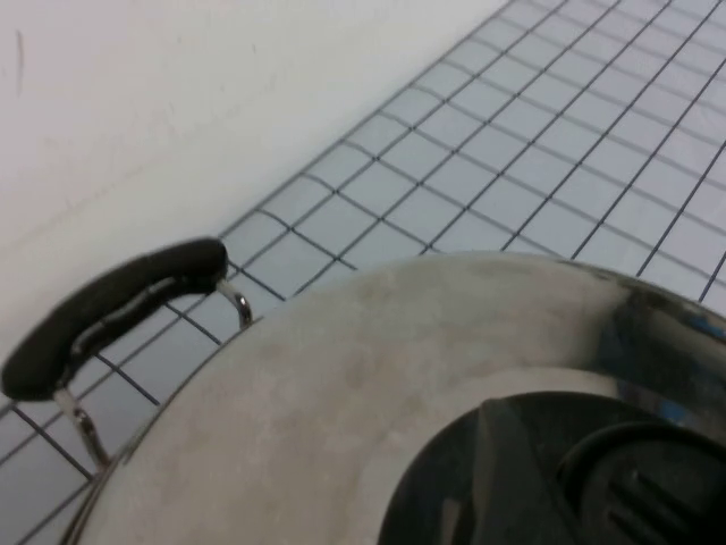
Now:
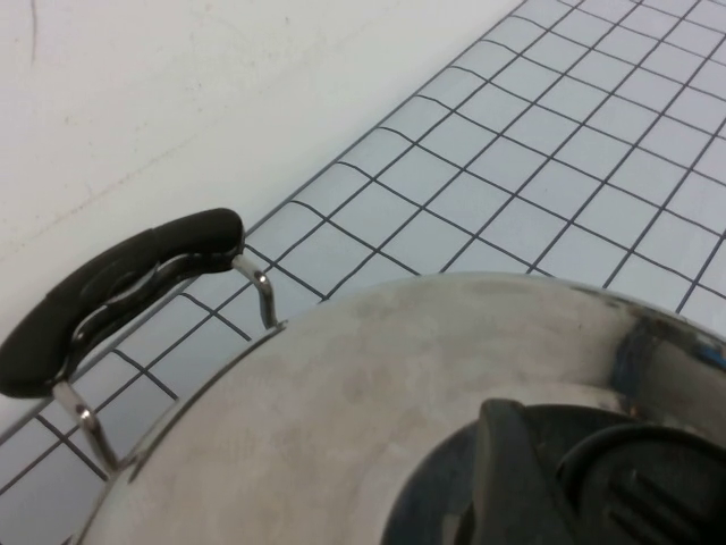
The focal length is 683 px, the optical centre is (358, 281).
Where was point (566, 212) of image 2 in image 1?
[512, 226]
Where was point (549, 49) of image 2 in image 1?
[503, 72]
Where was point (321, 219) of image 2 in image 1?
[286, 228]
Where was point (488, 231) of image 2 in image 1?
[440, 241]
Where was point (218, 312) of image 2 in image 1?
[186, 314]
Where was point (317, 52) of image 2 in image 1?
[281, 76]
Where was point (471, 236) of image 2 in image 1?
[424, 246]
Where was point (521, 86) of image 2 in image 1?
[475, 107]
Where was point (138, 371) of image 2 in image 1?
[111, 369]
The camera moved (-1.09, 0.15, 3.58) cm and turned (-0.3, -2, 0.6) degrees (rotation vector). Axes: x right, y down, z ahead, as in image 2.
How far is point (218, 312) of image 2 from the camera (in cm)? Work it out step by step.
In image 1: (186, 314)
Lens distortion: small
Without the rotation = (186, 314) rotated by (0.3, 2, -0.6) degrees = (212, 312)
Parallax in x = 212 - 218 = -6 px, too small to triangulate
Depth by eye: about 43.3 cm
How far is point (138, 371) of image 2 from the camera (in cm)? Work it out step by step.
In image 1: (111, 369)
Lens distortion: small
Without the rotation = (111, 369) rotated by (0.3, 2, -0.6) degrees = (139, 367)
Parallax in y = 367 - 371 = -4 px, too small to triangulate
Depth by eye: about 39.9 cm
